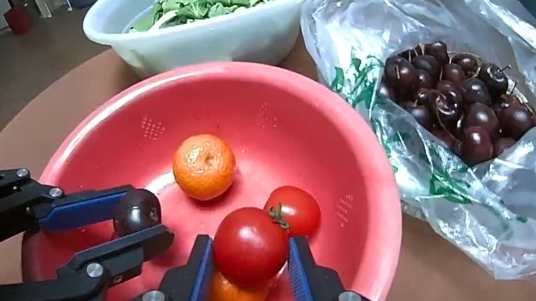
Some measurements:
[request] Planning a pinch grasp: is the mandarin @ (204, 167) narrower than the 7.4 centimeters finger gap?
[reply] Yes.
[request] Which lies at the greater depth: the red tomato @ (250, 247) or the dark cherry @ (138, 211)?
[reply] The dark cherry.
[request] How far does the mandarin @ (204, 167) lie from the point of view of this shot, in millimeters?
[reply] About 170 millimeters.
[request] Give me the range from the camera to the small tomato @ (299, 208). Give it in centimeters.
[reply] About 15.1 centimeters.
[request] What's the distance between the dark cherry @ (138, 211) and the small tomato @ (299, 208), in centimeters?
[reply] About 8.2 centimeters.
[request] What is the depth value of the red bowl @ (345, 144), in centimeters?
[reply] About 14.0 centimeters.
